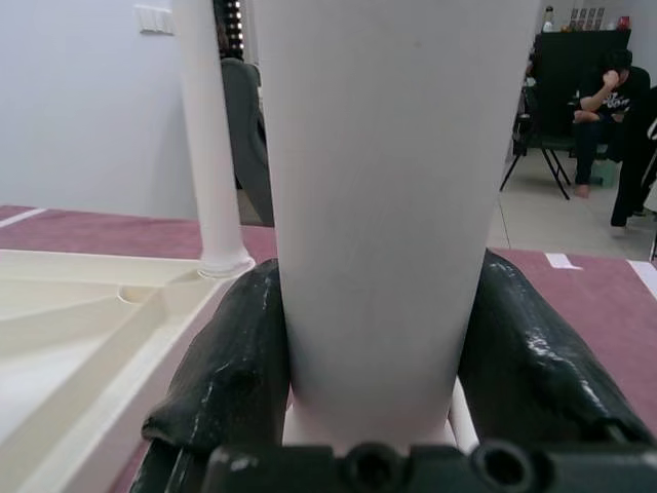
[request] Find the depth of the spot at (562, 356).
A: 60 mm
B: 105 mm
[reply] A
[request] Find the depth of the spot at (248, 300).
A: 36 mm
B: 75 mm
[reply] B
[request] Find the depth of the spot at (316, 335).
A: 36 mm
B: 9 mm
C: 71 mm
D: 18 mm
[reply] C
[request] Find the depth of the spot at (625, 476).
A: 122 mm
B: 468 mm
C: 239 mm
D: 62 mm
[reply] D
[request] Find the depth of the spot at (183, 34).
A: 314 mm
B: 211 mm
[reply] A
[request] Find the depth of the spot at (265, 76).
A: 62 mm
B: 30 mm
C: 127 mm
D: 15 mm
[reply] A
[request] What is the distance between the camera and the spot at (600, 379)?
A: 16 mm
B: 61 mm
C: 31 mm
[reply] B
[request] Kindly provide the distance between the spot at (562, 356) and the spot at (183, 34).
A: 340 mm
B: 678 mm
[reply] A
